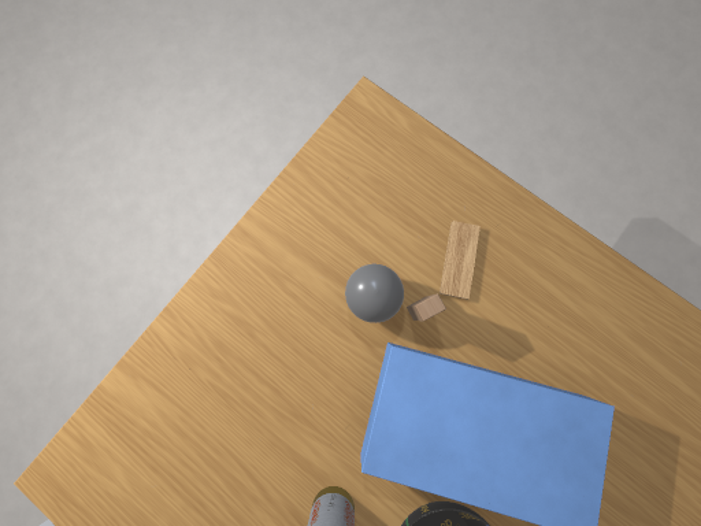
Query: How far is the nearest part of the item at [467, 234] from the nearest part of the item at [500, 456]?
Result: ~73 millimeters.
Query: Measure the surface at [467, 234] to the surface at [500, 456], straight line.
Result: ~243 millimeters.
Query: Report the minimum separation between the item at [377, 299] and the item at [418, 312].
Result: ~10 millimeters.
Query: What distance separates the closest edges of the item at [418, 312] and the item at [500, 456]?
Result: ~33 millimeters.
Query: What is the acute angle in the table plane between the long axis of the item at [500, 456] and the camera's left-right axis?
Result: ~15°.
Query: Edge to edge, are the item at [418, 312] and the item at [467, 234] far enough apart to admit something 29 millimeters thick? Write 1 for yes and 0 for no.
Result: 0
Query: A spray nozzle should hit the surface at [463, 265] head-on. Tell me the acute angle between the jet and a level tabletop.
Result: ~90°.
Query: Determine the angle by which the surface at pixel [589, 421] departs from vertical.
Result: ~90°.
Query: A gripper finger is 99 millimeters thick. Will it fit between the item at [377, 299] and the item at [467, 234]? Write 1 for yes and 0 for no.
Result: 0
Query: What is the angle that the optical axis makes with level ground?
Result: ~81°.
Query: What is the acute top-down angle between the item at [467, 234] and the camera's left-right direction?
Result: ~78°.
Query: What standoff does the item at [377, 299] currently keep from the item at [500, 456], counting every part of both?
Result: ~26 millimeters.
